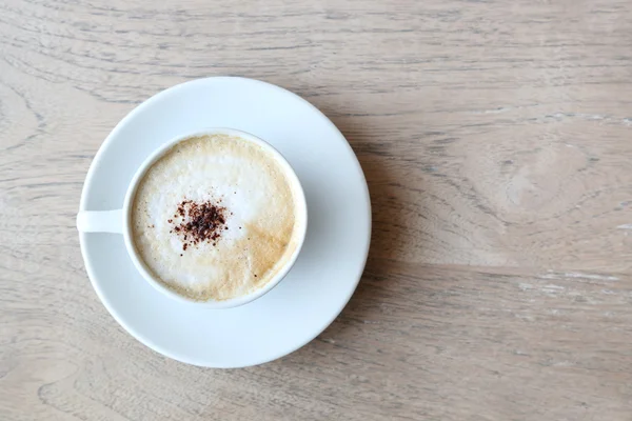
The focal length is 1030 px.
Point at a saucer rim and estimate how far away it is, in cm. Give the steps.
Pixel: (144, 337)
Opposite edges: (79, 208), (370, 238)
Apparent size = √((370 − 79)² + (238 − 208)²) = 293 px
Real size ≈ 15.5 cm
Distance = focal length × real size ÷ apparent size = 1030 × 15.5 ÷ 293 = 54.5 cm
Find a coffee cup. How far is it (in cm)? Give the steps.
Pixel: (212, 229)
Opposite edges: (79, 229), (304, 211)
Apparent size = √((304 − 79)² + (229 − 211)²) = 226 px
Real size ≈ 11.5 cm
Distance = focal length × real size ÷ apparent size = 1030 × 11.5 ÷ 226 = 52.4 cm
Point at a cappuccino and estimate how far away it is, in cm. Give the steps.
Pixel: (217, 218)
Opposite edges: (135, 243), (295, 193)
Apparent size = √((295 − 135)² + (243 − 193)²) = 168 px
Real size ≈ 8.6 cm
Distance = focal length × real size ÷ apparent size = 1030 × 8.6 ÷ 168 = 52.7 cm
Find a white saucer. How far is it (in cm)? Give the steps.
Pixel: (315, 259)
Opposite edges: (214, 366), (256, 82)
Apparent size = √((256 − 214)² + (366 − 82)²) = 287 px
Real size ≈ 15.3 cm
Distance = focal length × real size ÷ apparent size = 1030 × 15.3 ÷ 287 = 54.9 cm
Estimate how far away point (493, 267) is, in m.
0.571
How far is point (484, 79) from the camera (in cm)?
57.7
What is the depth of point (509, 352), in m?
0.571
